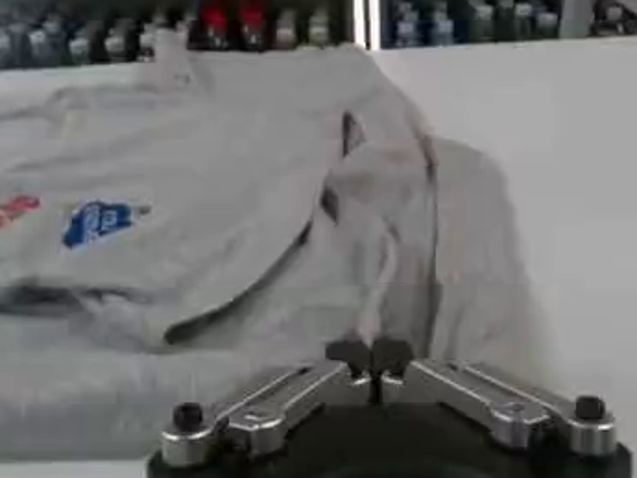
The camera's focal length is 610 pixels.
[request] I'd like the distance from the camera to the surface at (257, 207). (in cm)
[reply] That's 33.2 centimetres.
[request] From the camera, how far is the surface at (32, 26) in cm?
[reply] 134.7 centimetres from the camera.
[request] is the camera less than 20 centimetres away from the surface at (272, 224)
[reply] no
